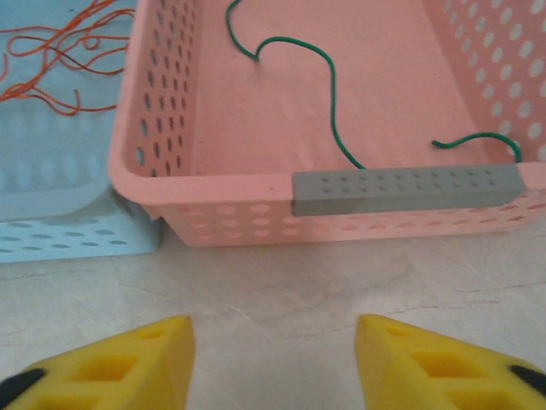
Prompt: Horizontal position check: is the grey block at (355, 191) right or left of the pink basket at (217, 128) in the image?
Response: right

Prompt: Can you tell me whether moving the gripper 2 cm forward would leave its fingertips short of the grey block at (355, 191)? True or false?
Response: true

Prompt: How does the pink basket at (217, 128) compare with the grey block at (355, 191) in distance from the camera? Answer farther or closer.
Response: farther

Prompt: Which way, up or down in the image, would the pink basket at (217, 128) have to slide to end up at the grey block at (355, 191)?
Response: down

